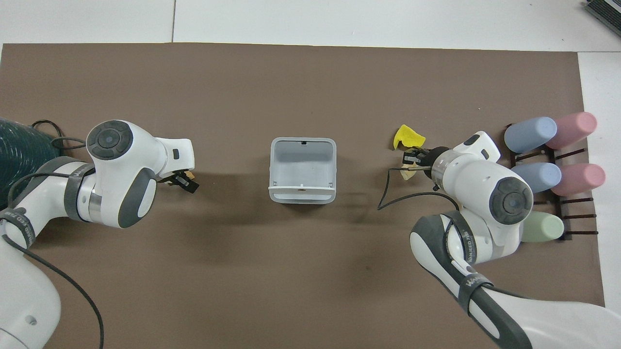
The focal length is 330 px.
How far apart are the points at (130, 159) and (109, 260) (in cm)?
43.6
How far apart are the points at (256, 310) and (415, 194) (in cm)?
50.0
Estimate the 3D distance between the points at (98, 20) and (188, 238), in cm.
67.3
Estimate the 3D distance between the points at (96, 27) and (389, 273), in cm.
105.2
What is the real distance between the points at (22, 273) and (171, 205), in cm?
45.7
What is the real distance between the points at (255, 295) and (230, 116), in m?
0.475
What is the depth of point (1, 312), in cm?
36.3
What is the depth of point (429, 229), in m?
0.556
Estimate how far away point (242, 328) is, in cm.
82.5
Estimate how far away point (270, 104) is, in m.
0.906
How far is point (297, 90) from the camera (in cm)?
91.9
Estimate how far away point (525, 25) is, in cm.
95.0
